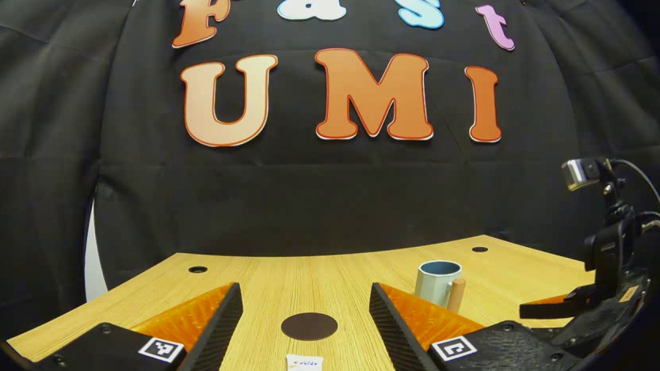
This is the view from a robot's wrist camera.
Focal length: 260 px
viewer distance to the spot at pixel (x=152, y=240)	65 centimetres
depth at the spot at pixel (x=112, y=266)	53 centimetres
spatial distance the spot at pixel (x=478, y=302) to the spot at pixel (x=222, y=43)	105 centimetres
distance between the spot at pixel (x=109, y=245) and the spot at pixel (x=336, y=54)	99 centimetres
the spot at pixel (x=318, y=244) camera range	76 centimetres
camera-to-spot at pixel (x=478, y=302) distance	39 centimetres
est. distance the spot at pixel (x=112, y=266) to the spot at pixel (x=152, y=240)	18 centimetres
